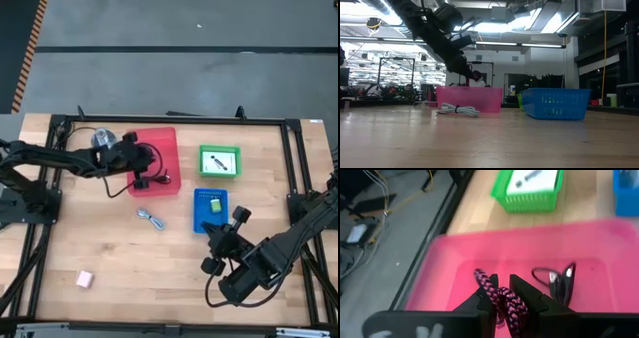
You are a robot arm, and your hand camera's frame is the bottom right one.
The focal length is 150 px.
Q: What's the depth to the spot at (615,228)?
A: 15 cm.
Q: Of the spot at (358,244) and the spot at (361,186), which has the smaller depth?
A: The spot at (358,244).
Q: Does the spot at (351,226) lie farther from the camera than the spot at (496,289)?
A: Yes.
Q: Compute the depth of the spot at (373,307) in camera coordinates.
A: 176 cm.
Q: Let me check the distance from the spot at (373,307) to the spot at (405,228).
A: 119 cm.
